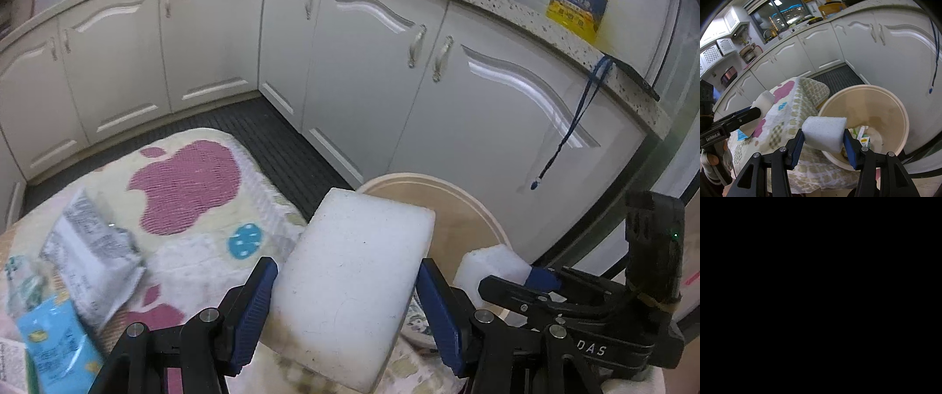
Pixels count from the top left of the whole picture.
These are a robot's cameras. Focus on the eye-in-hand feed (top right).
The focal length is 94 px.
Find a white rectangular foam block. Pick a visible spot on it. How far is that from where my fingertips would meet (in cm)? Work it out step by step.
Where the fingertips would meet: at (822, 133), depth ~ 12.9 cm
White rectangular foam block: at (825, 133), depth ~ 10.3 cm
Ahead = object depth - fingertip depth = 10.3 - 12.9 = -2.6 cm
Right of the fingertips ~ 0.3 cm
Down from the fingertips ~ -0.7 cm
Distance = sqrt(ahead**2 + right**2 + down**2) = sqrt((-2.6)**2 + 0.3**2 + (-0.7)**2) = 2.7 cm
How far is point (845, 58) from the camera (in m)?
1.143
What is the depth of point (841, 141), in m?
0.100
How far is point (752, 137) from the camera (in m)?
0.250
